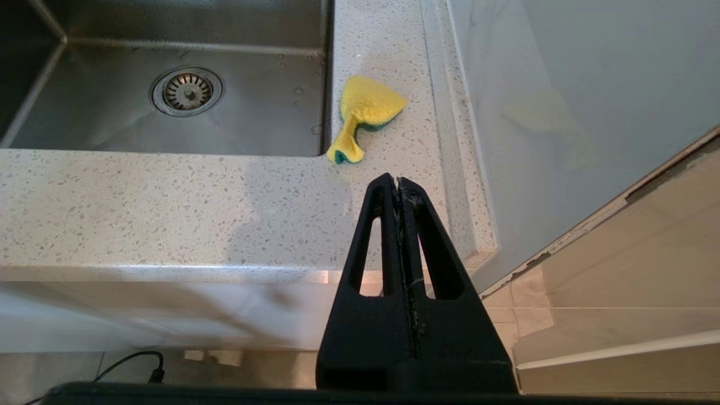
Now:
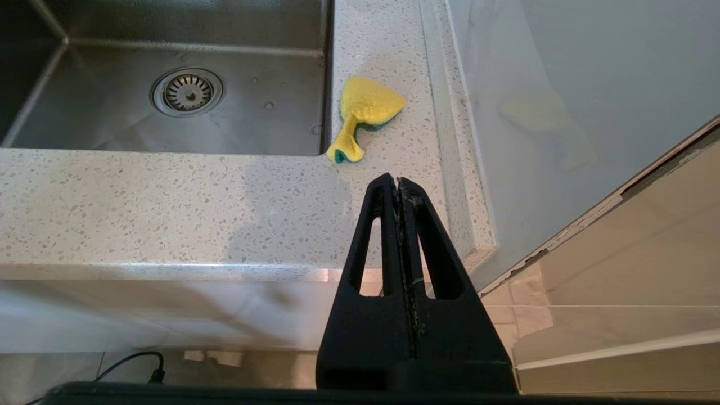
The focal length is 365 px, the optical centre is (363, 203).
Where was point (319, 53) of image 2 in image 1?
[320, 52]
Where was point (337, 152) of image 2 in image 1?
[337, 152]
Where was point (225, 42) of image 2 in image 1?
[225, 41]
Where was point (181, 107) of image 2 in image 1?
[180, 106]
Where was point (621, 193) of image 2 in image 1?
[625, 197]
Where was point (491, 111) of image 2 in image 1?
[492, 112]
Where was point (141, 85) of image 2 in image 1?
[140, 84]
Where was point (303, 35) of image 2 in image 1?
[303, 34]
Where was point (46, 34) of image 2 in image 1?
[45, 33]
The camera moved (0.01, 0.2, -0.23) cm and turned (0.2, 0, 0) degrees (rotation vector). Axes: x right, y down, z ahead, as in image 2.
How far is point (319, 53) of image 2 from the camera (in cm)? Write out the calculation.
In image 1: (320, 52)
Lens distortion: small
Corrected for the turn = (320, 52) rotated by (-0.2, 0, 0) degrees = (320, 53)
Parallax in x = 320 − 319 = 1 px, too small to triangulate
Estimated depth ≈ 69.1 cm
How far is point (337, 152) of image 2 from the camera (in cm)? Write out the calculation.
In image 1: (337, 152)
Lens distortion: small
Corrected for the turn = (337, 152) rotated by (-0.2, 0, 0) degrees = (337, 153)
Parallax in y = 153 − 152 = 1 px, too small to triangulate
Estimated depth ≈ 31.1 cm
